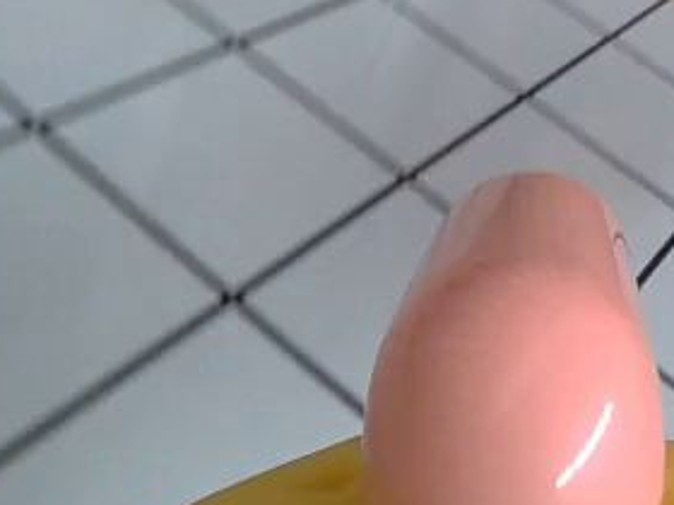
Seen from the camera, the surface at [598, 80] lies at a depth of 0.484 m.
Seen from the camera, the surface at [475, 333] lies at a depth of 0.063 m.
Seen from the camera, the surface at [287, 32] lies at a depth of 0.441 m.
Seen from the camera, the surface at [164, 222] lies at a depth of 0.347 m.
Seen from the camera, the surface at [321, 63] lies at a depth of 0.431 m.
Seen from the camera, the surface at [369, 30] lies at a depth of 0.459 m.
